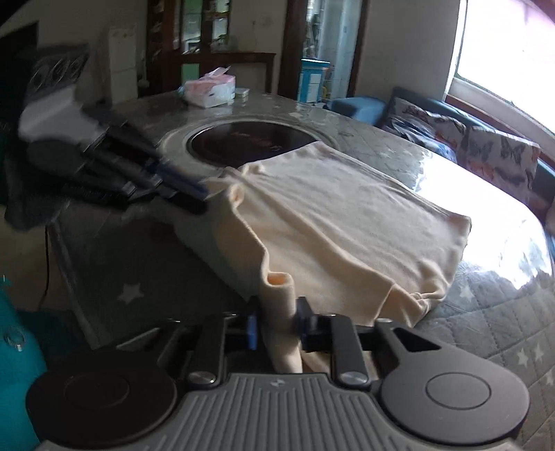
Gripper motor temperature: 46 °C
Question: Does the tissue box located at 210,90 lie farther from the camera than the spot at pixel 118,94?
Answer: No.

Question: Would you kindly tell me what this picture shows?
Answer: It shows a black robotic gripper close to a crumpled, light-coloured cloth on a dark table in what looks like a living area.

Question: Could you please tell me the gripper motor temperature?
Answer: The gripper motor temperature is 46 °C.

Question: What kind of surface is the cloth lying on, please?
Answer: A dark, speckled tabletop

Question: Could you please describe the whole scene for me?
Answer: A piece of white or cream cloth lies loosely spread on a dark, speckled table, with part of it bunched up near the black gripper. A round dark inset is set into the tabletop, and a small pink and white box sits near the far edge. Behind the table there is a blue sofa with patterned cushions beside a bright window.

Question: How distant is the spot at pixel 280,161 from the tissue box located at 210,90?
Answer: Around 0.4 metres.

